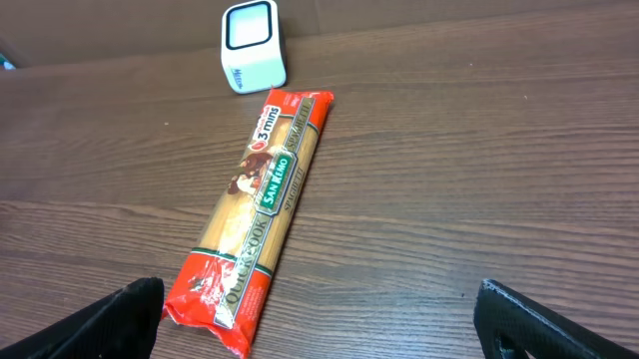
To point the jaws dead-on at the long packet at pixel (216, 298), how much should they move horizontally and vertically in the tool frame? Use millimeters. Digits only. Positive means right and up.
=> [-83, -128]
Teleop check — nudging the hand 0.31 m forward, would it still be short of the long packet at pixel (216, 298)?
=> no
